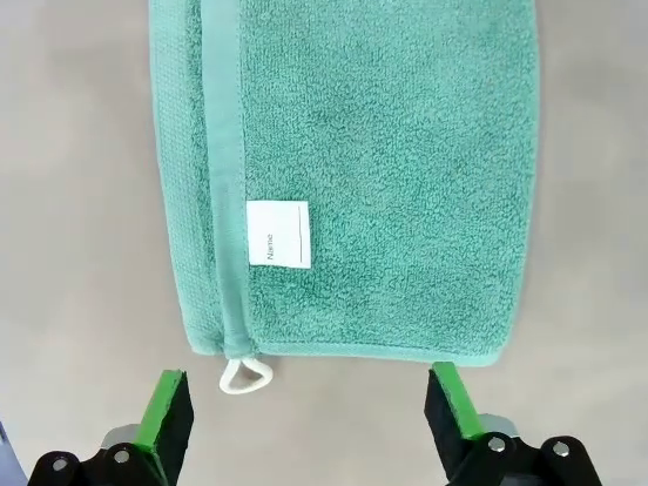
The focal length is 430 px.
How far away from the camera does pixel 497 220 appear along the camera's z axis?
203 millimetres

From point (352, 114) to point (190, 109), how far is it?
0.250 ft

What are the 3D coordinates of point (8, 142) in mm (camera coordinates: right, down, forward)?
(-180, -60, 192)

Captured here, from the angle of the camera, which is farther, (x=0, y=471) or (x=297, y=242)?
(x=0, y=471)

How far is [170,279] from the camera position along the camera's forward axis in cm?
21.6

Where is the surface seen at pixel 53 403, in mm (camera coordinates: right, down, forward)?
(-193, 113, 246)

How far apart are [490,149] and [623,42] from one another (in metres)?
0.108

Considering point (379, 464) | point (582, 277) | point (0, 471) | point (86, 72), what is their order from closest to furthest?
point (86, 72) < point (582, 277) < point (379, 464) < point (0, 471)

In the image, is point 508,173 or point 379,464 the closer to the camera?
point 508,173

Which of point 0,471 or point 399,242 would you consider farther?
point 0,471

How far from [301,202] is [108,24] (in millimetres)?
136

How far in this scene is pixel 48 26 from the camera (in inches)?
6.84

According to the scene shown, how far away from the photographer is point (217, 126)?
7.50 inches

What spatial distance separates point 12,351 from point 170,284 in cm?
14.7

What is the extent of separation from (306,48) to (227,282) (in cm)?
12.1

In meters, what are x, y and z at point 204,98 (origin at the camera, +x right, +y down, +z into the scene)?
(-0.055, -0.068, 0.186)

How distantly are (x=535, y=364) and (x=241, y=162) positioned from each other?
20.4 centimetres

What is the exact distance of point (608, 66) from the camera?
0.585 ft

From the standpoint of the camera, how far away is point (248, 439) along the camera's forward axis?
248mm

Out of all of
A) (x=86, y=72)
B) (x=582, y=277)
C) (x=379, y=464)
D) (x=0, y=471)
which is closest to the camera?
(x=86, y=72)

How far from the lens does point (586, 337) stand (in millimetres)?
225

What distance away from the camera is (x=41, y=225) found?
0.207 metres

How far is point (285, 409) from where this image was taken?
0.240 metres
